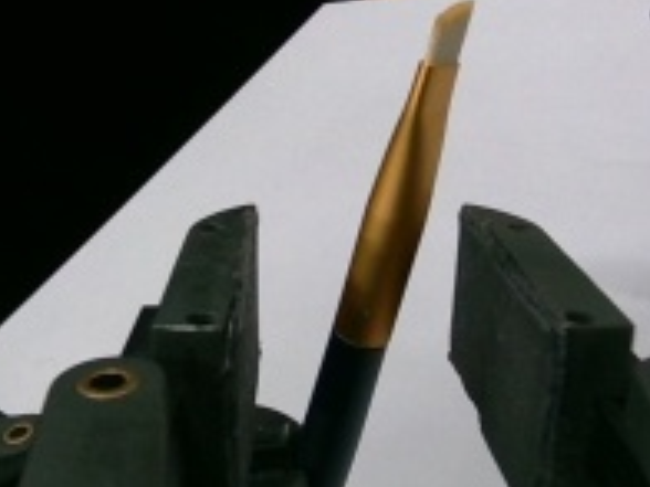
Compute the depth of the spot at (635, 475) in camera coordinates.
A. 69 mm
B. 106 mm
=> A
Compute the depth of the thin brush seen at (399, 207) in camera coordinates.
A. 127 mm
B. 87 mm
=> B
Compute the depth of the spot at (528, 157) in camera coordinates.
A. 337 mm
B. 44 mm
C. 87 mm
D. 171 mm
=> A
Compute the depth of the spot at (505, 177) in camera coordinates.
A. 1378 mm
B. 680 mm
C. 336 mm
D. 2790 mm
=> C
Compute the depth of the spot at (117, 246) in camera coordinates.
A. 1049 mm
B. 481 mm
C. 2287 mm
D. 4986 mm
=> B
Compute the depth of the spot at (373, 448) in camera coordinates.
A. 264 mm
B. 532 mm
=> A
